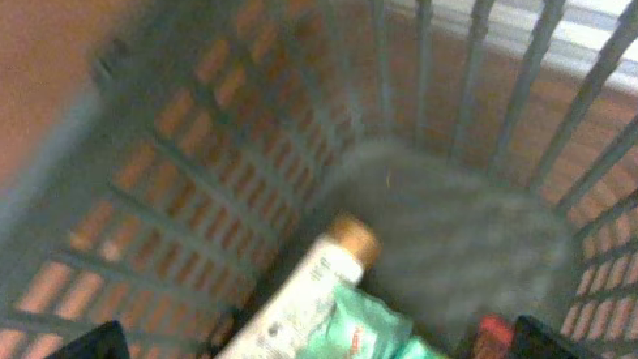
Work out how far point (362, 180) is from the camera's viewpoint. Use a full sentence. The distance from the camera to point (362, 180) is 407 millimeters.
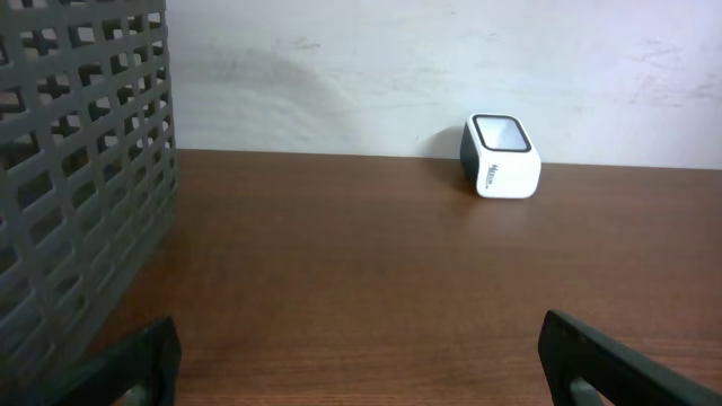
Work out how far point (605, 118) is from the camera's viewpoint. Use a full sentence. The distance from the camera to point (605, 118) is 631 millimeters.
